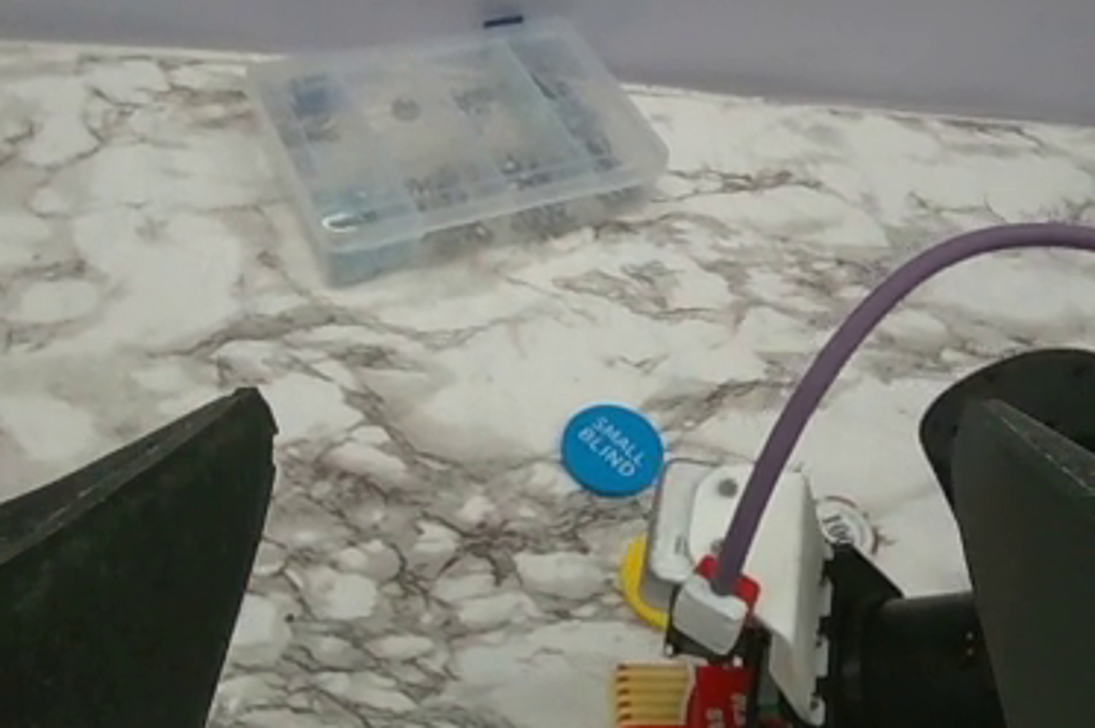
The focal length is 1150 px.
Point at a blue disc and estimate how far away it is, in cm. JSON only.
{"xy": [609, 447], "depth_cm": 55.7}
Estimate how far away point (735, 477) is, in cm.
34.3
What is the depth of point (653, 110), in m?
0.74
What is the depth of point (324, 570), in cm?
48.6
